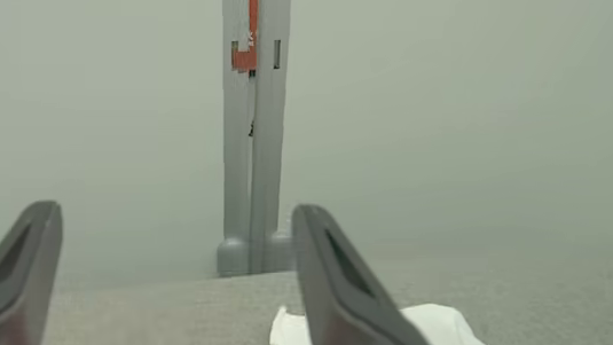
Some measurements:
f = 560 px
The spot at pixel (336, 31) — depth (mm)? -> About 702 mm.
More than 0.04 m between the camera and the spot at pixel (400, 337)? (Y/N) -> Y.
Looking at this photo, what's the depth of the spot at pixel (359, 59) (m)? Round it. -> About 0.73 m.
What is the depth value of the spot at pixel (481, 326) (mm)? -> About 397 mm.
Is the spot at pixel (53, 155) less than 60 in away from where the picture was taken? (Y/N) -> Y.
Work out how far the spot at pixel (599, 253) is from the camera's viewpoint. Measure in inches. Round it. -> About 21 in.
